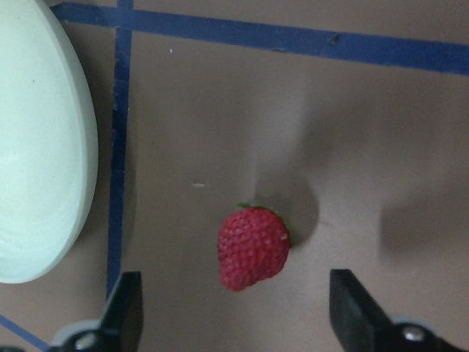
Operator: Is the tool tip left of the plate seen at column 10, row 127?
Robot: No
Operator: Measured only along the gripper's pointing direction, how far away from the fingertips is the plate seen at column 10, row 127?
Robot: 95 millimetres
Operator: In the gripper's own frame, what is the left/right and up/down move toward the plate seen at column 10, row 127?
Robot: 132 millimetres to the left / 57 millimetres up
